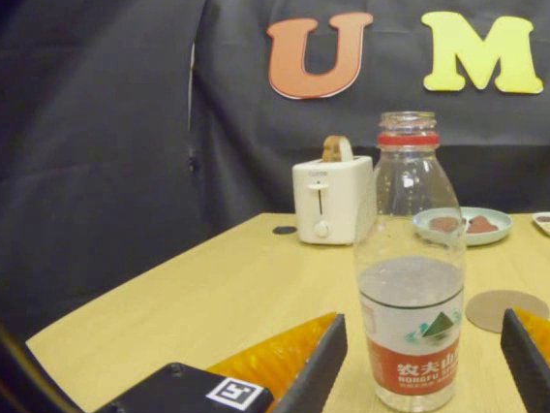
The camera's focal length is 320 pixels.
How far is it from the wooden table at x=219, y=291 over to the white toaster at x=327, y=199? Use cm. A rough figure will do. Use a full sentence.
The estimated distance from the white toaster at x=327, y=199 to the wooden table at x=219, y=291 is 25 cm.
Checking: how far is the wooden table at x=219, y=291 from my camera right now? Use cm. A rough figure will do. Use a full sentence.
Relative to the camera, the wooden table at x=219, y=291 sits at a depth of 46 cm.
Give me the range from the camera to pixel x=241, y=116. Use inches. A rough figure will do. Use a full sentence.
The range from the camera to pixel x=241, y=116 is 37 in.
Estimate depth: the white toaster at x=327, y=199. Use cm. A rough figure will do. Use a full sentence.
The distance from the camera to the white toaster at x=327, y=199 is 54 cm.
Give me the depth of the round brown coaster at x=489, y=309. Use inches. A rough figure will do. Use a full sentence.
The distance between the lens and the round brown coaster at x=489, y=309 is 11 in.
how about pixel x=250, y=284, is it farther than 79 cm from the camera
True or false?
False.
